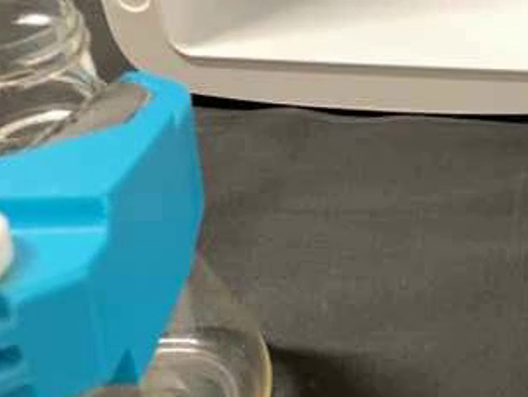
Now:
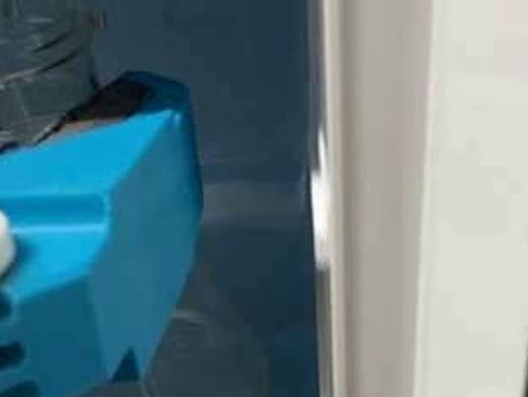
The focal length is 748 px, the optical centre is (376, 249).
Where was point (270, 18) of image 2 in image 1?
out of view
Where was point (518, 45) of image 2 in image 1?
out of view
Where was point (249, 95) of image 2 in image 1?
out of view
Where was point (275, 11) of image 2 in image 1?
out of view
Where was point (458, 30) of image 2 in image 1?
out of view
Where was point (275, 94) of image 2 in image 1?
out of view
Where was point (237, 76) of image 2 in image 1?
out of view
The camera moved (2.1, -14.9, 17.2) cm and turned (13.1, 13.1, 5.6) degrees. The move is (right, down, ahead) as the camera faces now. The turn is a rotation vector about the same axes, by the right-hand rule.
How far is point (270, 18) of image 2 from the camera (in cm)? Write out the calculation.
Match in image 1: out of view, so can't triangulate
Depth by eye ≈ 30.3 cm
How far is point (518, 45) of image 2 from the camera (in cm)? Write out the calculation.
Match in image 1: out of view, so can't triangulate
Depth by eye ≈ 8.7 cm
